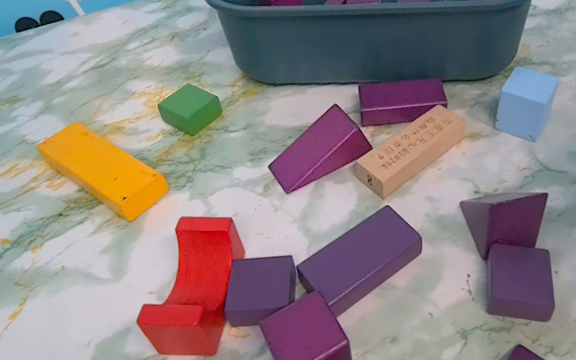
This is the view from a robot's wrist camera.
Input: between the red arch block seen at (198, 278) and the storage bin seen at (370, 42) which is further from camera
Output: the storage bin
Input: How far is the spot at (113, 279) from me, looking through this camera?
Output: 27.9 cm
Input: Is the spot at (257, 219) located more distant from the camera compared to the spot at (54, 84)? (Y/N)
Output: N
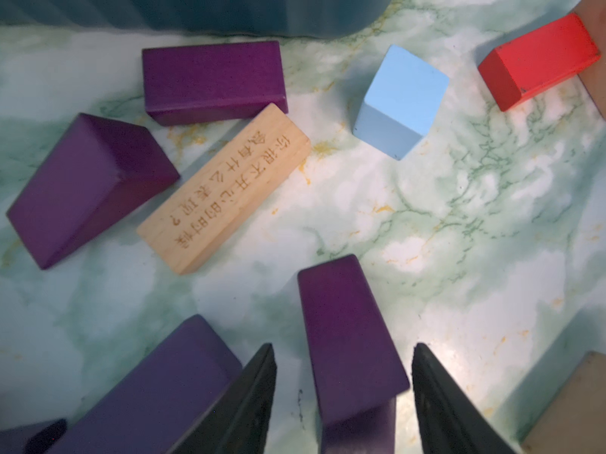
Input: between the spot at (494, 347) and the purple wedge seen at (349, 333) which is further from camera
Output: the spot at (494, 347)
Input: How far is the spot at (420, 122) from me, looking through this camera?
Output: 9.8 cm
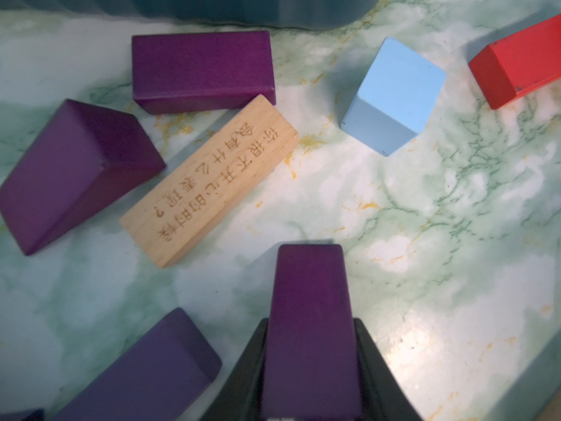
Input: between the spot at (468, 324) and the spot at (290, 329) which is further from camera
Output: the spot at (468, 324)
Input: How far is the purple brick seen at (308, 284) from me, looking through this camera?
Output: 9.2 cm
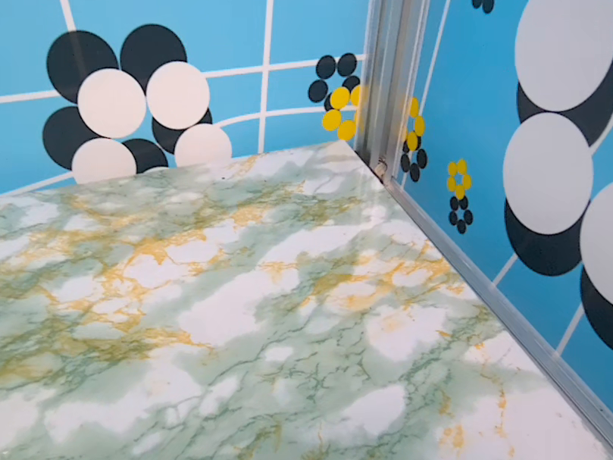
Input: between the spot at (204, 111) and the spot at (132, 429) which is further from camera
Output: the spot at (204, 111)
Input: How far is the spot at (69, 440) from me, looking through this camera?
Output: 24.7 cm
